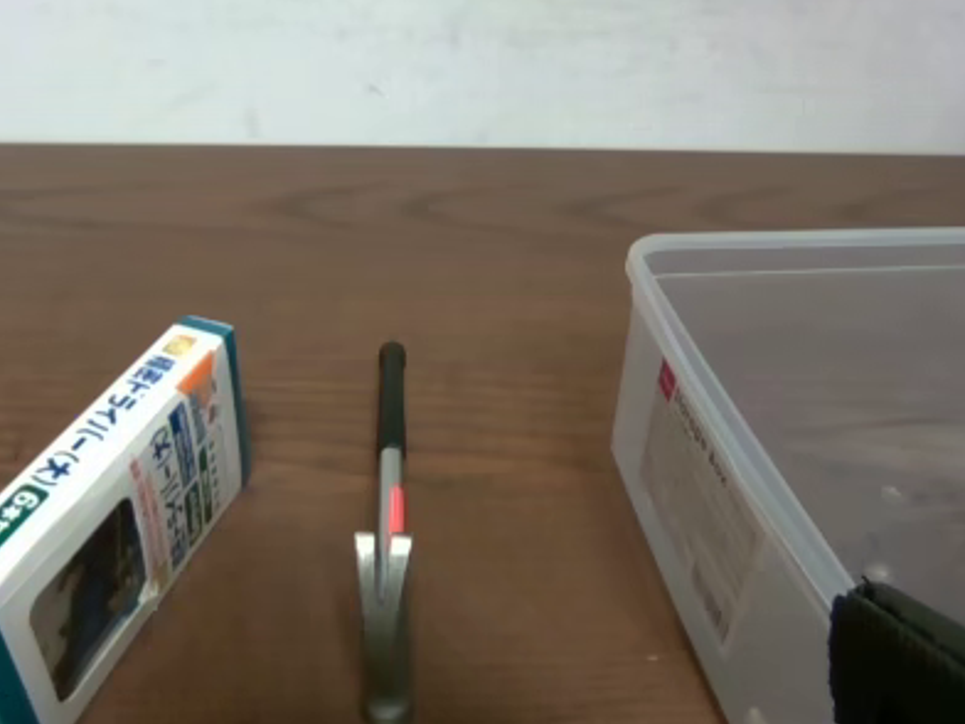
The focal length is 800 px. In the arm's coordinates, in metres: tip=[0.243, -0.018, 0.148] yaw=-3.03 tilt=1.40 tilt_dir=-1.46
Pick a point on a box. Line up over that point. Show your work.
Box: at (70, 555)
Where the gripper would land: below the picture
Gap right in the picture ≈ -0.094 m
Gap up in the picture ≈ 0.085 m
Picture right, in the arm's axes = (cos(yaw), sin(yaw)) = (cos(-3.03), sin(-3.03)) = (-0.994, -0.111)
Picture up, in the arm's axes = (-sin(yaw), cos(yaw)) = (0.111, -0.994)
Move = gap right * picture right + gap up * picture up = -0.094 * (-0.994, -0.111) + 0.085 * (0.111, -0.994) = (0.103, -0.074) m
New position = tip + move = (0.243, -0.018) + (0.103, -0.074) = (0.346, -0.092) m
Distance to move = sqrt(0.103^2 + (-0.074)^2) = 0.127 m
Lined up before the move (within 0.02 m)? 0.127 >= 0.02, so no
